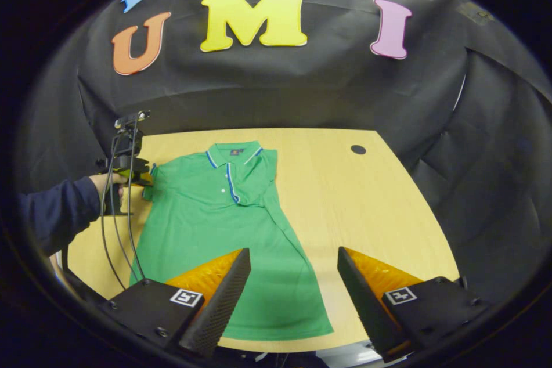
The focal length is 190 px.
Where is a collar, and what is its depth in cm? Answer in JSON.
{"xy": [252, 148], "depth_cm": 57.7}
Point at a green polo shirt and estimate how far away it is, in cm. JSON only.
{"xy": [216, 215], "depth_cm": 38.0}
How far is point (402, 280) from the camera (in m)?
0.08
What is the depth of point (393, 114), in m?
0.65
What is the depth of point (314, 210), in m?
0.41
